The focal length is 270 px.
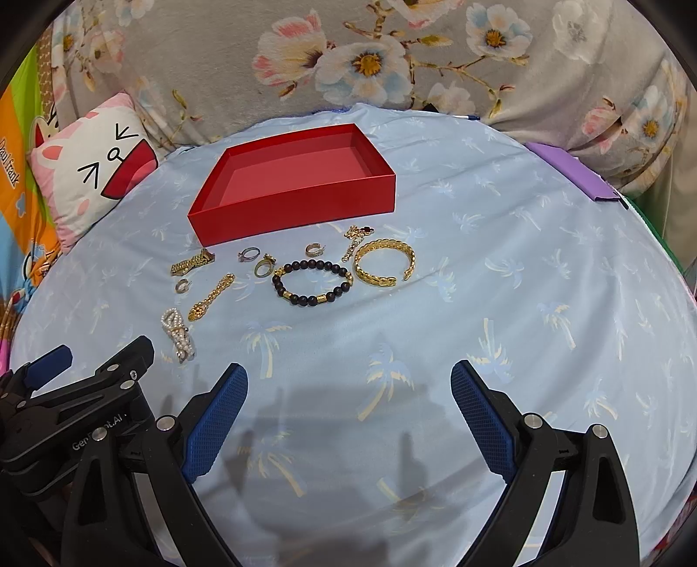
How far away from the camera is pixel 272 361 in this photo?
0.19 meters

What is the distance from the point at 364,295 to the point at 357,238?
7.9cm

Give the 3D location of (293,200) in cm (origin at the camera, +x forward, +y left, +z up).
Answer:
(27.4, 6.1, 10.0)

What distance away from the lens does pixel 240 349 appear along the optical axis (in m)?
0.20

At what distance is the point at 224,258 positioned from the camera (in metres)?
0.28

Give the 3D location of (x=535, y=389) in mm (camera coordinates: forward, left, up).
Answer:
(161, -141, -73)

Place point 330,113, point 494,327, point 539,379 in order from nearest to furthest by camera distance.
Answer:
point 539,379 < point 494,327 < point 330,113

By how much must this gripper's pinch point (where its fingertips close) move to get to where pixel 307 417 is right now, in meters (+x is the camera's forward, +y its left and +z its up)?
(0.037, 0.030, -0.046)

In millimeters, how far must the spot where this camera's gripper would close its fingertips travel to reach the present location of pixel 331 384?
60

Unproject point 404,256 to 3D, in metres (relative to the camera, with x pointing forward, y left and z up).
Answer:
(0.260, -0.053, 0.036)

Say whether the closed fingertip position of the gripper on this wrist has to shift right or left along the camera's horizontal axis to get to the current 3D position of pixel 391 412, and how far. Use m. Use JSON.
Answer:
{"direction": "right", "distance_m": 0.026}

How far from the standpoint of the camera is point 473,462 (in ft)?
0.45

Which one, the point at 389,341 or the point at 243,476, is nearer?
the point at 243,476

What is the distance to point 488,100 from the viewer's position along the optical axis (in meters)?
0.47

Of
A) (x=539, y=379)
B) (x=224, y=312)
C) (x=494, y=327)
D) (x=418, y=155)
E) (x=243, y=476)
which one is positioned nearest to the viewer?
(x=243, y=476)

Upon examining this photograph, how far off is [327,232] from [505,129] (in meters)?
0.58

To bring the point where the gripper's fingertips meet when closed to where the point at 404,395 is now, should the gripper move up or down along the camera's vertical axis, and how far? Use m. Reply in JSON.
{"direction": "down", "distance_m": 0.033}

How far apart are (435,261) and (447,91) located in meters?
0.53

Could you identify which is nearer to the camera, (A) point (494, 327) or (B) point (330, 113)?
(A) point (494, 327)

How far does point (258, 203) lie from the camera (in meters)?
0.27

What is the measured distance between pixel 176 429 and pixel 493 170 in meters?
0.51

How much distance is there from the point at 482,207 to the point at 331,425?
1.026 ft

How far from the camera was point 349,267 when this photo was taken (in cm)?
25.5

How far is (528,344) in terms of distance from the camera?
0.19 metres

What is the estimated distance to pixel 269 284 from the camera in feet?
0.81

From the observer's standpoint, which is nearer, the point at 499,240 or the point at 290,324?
the point at 290,324

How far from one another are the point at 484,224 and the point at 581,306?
0.15 m
